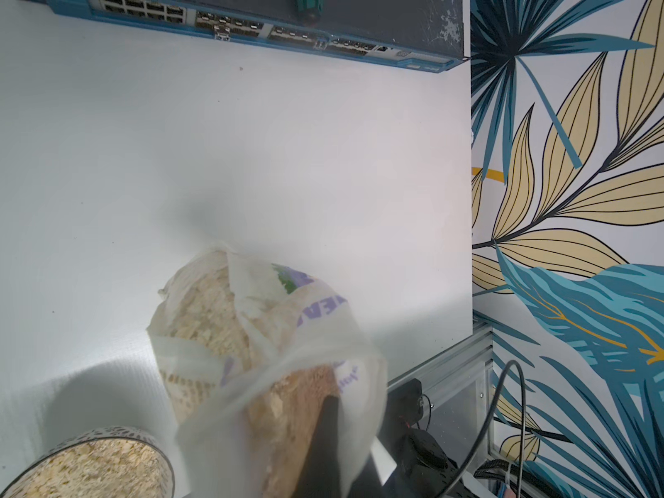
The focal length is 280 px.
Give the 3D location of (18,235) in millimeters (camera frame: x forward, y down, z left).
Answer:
(222, -10, 246)

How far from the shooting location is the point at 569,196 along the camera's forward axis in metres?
0.418

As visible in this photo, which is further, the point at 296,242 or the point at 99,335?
the point at 296,242

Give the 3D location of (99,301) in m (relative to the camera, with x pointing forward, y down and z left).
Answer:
(0.252, 0.044, 0.208)

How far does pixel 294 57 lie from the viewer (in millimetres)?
316

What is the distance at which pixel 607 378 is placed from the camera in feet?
1.376

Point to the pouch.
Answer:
(240, 328)

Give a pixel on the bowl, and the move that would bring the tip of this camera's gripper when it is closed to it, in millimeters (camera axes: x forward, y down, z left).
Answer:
[98,465], offset (133, 114, 190)

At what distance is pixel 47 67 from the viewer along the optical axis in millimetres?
220

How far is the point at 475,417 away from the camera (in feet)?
1.906

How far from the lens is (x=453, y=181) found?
0.472 metres

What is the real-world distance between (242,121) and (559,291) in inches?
20.95

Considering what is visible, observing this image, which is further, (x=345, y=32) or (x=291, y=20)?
(x=345, y=32)

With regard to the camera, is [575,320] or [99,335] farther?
[575,320]

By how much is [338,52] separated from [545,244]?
1.402 feet

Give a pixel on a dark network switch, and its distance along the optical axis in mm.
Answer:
(284, 21), 264 mm

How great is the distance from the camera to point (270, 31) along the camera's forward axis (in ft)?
0.909

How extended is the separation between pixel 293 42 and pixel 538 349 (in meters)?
0.600

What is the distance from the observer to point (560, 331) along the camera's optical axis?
0.464 meters

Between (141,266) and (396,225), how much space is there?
32.0 centimetres
